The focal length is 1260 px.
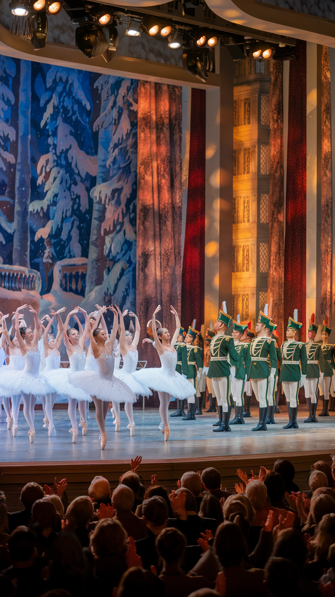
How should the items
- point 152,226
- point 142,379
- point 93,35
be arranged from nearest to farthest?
point 142,379, point 93,35, point 152,226

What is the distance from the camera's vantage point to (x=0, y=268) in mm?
23687

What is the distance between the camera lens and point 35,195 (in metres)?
24.9

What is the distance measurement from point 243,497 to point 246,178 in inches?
835

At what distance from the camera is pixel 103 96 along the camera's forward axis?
84.7ft

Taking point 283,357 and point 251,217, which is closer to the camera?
point 283,357

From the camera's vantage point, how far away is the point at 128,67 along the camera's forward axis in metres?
22.7

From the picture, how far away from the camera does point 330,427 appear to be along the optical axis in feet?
56.7

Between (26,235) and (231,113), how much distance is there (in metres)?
4.70

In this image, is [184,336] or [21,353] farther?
[184,336]

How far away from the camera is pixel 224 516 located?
5.68m

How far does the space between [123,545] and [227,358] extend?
12587mm

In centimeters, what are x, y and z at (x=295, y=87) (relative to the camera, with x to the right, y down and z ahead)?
(248, -408, 2447)

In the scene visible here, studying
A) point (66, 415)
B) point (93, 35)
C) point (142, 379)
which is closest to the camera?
point (142, 379)

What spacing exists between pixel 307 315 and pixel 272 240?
206 cm

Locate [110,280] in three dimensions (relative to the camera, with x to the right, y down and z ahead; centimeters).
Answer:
(-114, -37, 2547)

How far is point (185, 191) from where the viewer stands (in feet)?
86.6

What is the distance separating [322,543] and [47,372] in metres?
10.8

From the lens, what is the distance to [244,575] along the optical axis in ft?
14.3

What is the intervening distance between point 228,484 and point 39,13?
26.4ft

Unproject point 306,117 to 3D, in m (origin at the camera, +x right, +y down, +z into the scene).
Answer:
(2.69, -3.51, 24.45)

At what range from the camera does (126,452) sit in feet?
38.9

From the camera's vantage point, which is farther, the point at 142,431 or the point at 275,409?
the point at 275,409
